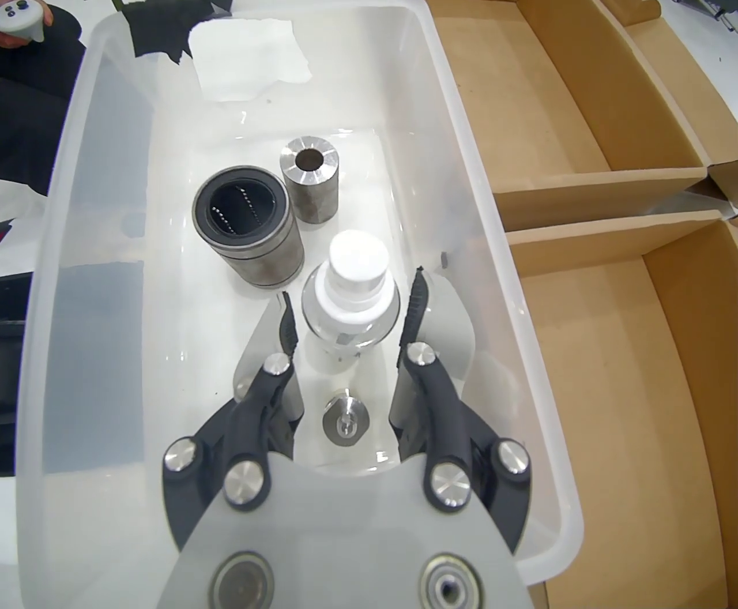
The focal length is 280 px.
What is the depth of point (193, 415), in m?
0.176
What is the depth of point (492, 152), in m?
0.245
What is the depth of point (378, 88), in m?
0.211
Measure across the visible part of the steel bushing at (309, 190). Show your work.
Real size ≈ 5.9 cm
Edge pixels: (309, 136), (309, 222)
Size in pixels = 222 − 136 = 86 px
